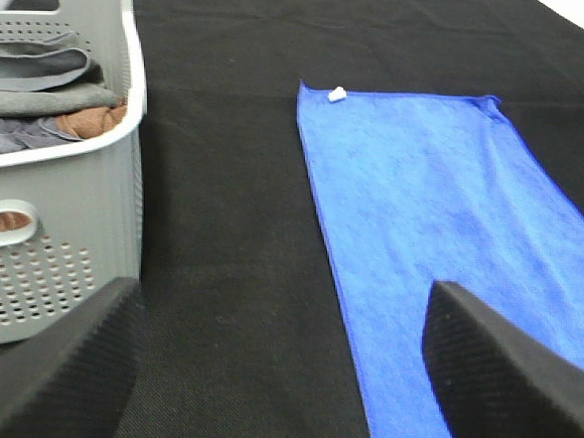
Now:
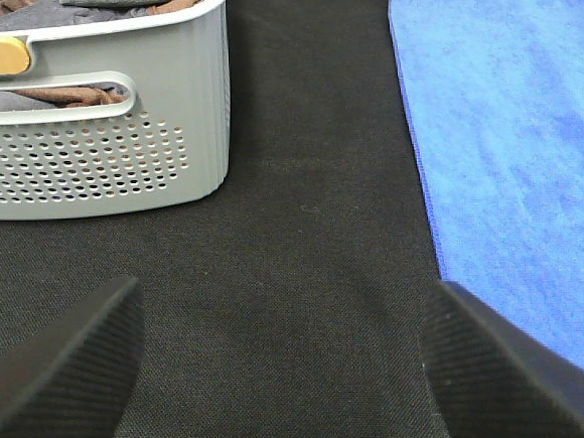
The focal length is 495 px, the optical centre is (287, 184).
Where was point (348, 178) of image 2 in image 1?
[265, 284]
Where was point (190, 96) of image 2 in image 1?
[97, 217]
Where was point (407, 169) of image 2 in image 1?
[321, 271]
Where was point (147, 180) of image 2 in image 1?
[48, 304]
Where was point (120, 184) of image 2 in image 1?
[17, 311]
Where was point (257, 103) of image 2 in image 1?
[171, 209]
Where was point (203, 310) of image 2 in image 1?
out of view
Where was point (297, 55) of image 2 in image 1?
[212, 160]
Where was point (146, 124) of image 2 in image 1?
[48, 248]
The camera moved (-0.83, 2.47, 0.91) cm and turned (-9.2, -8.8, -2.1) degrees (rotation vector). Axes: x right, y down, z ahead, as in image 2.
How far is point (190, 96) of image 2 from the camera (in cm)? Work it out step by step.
Same point in image 1: (97, 217)
Lens distortion: small
With the camera's turn undone = (97, 217) rotated by (9.2, 8.8, 2.1) degrees = (180, 132)
Shift in y = 132 - 96 = 36 px
Pixels from centre = 132 - 184 = -52 px
Depth = (focal length × move down - pixels from centre × move ahead) / shift = (495 × 2.47 - (-52) × 0.91) / 36 = (1222.65 - (-47.32)) / 36 = 1269.97 / 36 = 35.3 cm
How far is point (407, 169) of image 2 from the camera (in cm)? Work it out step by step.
Same point in image 1: (321, 271)
Lens distortion: small
With the camera's turn undone = (321, 271) rotated by (9.2, 8.8, 2.1) degrees = (396, 194)
Shift in y = 194 - 169 = 25 px
Pixels from centre = 194 - 184 = 10 px
Depth = (focal length × move down - pixels from centre × move ahead) / shift = (495 × 2.47 - 10 × 0.91) / 25 = (1222.65 - 9.1) / 25 = 1213.55 / 25 = 48.5 cm
